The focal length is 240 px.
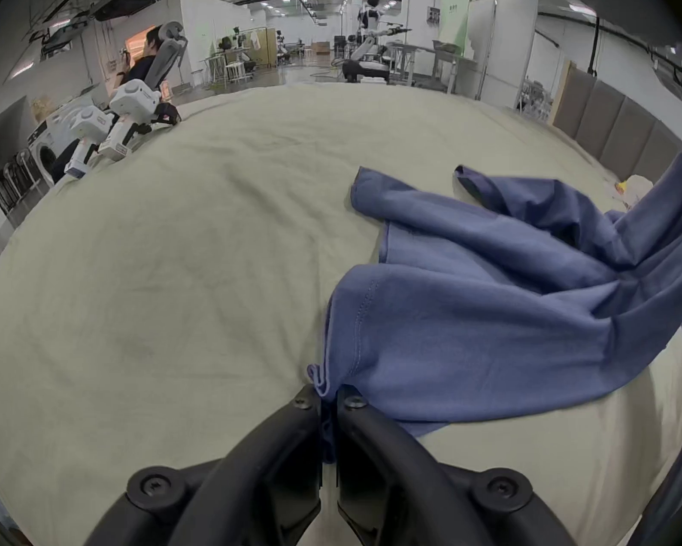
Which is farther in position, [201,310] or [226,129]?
[226,129]

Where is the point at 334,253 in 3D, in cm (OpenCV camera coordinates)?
(-0.4, -1.4, 17.8)

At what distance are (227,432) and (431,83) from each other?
5.16m

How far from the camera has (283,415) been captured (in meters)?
0.08

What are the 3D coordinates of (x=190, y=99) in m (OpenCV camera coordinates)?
(-2.814, -3.343, 3.268)

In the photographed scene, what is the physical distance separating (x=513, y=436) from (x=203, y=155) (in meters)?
0.46

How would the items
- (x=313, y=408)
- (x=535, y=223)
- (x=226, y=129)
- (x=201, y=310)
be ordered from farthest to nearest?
(x=226, y=129) → (x=535, y=223) → (x=201, y=310) → (x=313, y=408)

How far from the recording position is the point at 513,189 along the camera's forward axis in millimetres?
207

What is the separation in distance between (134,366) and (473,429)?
0.21 m

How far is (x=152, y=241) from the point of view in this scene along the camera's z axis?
186mm

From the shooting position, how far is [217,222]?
0.20 metres

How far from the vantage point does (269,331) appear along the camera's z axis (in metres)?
0.14

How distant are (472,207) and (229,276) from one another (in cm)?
21.3

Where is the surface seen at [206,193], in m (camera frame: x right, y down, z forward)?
(-0.146, -0.088, 0.230)

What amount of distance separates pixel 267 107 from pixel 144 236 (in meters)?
0.43

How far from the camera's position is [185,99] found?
339.2cm

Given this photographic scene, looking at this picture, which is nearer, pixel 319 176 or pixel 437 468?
pixel 437 468

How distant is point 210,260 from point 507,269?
23.2cm

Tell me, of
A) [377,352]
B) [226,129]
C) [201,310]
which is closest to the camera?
[377,352]

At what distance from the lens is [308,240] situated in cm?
18.5

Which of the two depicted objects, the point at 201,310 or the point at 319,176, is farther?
the point at 319,176

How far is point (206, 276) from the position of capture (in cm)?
16.2

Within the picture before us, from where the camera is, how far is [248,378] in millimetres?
121
